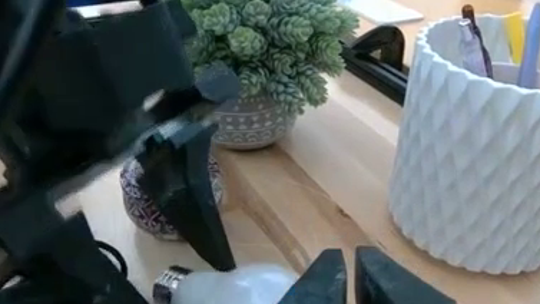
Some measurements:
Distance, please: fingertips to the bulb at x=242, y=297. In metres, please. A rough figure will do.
I estimate 0.10 metres.
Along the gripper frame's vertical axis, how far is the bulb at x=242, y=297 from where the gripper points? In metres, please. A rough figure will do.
Move the gripper 0.06 metres down.
